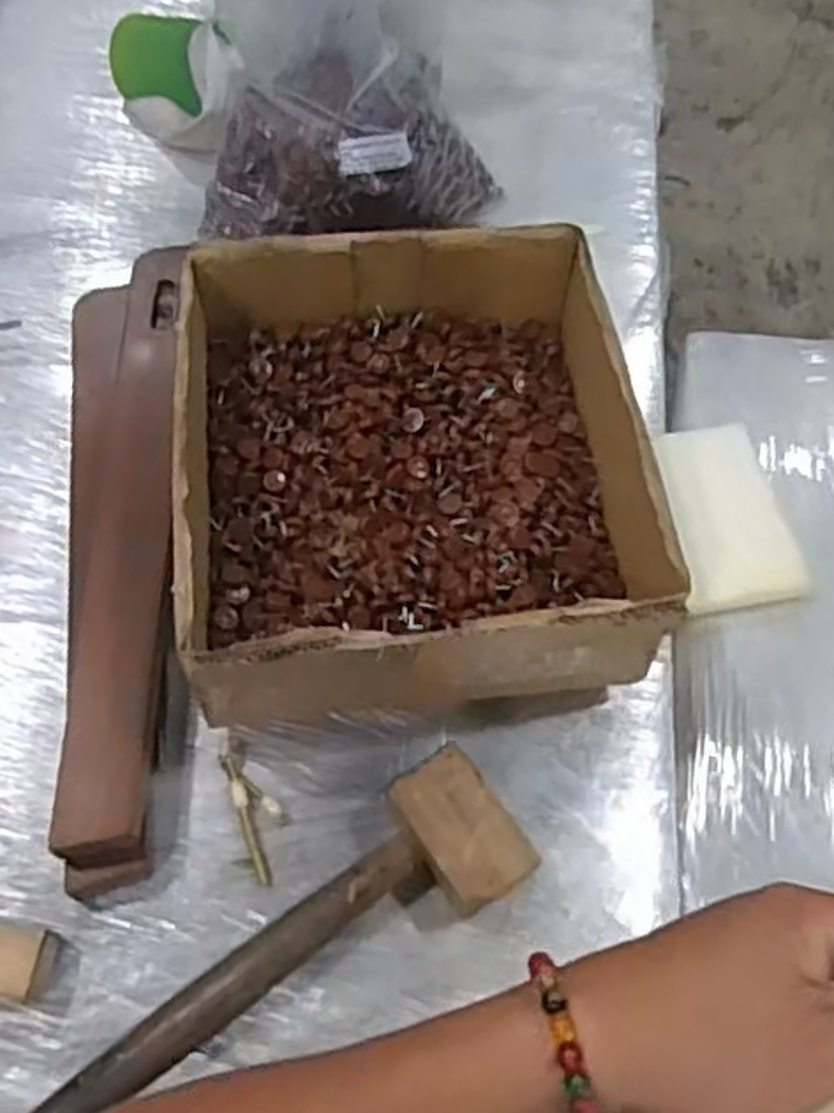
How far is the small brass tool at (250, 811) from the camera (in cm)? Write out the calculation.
Edges: (233, 752), (268, 886)
Real span across the line of sight ≈ 8.6 cm
Span in the image = √((268 - 233)² + (886 - 752)²) = 138 px
Focal length ≈ 1010 px
Depth = focal length × real span / span in the image = 1010 × 8.6 / 138 = 62.9 cm
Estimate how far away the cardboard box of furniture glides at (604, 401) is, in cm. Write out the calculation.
Edges: (171, 481), (664, 485)
Real span across the line of sight ≈ 33.6 cm
Span in the image = √((664 - 171)² + (485 - 481)²) = 493 px
Depth = focal length × real span / span in the image = 1010 × 33.6 / 493 = 68.8 cm
